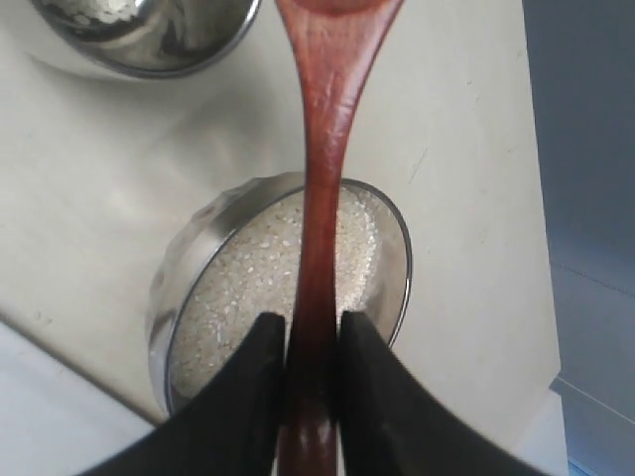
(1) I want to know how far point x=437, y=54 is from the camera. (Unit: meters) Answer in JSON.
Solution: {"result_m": 0.319}
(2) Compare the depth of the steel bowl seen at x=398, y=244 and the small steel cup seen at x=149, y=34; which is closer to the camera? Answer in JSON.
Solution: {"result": "small steel cup"}
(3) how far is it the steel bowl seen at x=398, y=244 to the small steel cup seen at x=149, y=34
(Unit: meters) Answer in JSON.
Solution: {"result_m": 0.153}
